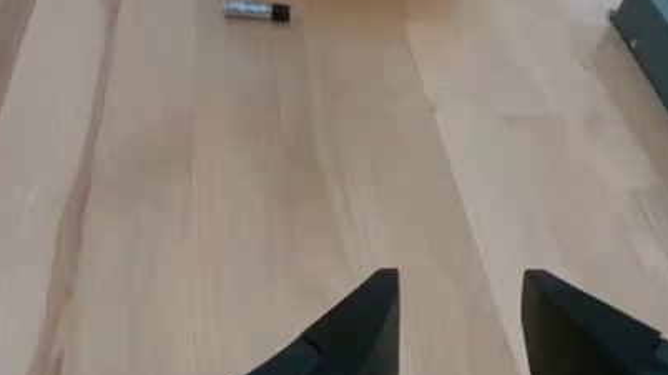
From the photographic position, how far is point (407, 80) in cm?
34.7

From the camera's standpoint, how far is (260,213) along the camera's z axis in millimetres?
274

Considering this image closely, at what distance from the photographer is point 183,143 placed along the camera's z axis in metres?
0.298

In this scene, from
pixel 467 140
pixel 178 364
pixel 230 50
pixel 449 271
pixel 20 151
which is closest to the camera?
pixel 178 364

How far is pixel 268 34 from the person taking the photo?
1.184 feet

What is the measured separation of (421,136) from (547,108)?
0.097 m

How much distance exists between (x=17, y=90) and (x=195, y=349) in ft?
0.586

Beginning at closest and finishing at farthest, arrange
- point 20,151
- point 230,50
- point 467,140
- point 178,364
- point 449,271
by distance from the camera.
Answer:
point 178,364 → point 449,271 → point 20,151 → point 467,140 → point 230,50

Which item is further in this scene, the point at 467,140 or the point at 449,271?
the point at 467,140

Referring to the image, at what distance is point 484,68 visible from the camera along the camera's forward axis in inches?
14.30

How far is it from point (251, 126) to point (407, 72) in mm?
111

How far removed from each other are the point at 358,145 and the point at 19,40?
20.1 centimetres

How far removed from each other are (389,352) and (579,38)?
0.390 meters

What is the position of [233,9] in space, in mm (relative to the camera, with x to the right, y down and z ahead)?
(-64, -116, 366)

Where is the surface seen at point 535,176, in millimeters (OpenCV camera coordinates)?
(119, -6, 306)

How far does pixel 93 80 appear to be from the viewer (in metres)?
0.320

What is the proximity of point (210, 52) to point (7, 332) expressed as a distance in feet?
0.618

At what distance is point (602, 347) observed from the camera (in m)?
0.067

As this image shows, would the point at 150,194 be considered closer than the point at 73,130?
Yes

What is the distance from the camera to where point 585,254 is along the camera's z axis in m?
0.274

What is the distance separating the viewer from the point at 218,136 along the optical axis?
0.303 m

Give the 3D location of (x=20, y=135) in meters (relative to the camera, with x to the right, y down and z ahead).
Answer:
(-0.153, -0.026, 0.292)

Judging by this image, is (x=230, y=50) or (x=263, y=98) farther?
(x=230, y=50)
